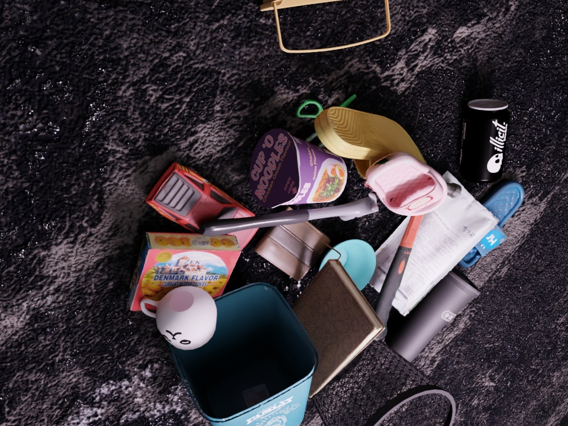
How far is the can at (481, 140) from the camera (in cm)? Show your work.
Edge pixels: (487, 98), (479, 182)
Actual size across the view ≈ 16.0 cm
Size in the image = sqrt((487 - 479)^2 + (182 - 98)^2) = 84 px
Focal length ≈ 540 px
Depth = focal length * actual size / size in the image = 540 * 16.0 / 84 = 102.9 cm
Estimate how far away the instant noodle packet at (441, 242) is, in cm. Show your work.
Edge pixels: (377, 291), (472, 195)
Actual size across the view ≈ 26.6 cm
Size in the image = sqrt((472 - 377)^2 + (291 - 195)^2) = 135 px
Depth = focal length * actual size / size in the image = 540 * 26.6 / 135 = 106.4 cm
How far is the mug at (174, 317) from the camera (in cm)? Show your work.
Edge pixels: (141, 310), (216, 310)
Actual size across the view ≈ 11.4 cm
Size in the image = 216 - 141 = 75 px
Depth = focal length * actual size / size in the image = 540 * 11.4 / 75 = 82.1 cm
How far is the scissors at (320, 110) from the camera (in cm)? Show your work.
Edge pixels: (306, 141), (355, 94)
Actual size across the view ≈ 11.3 cm
Size in the image = sqrt((355 - 306)^2 + (141 - 94)^2) = 68 px
Depth = focal length * actual size / size in the image = 540 * 11.3 / 68 = 89.7 cm
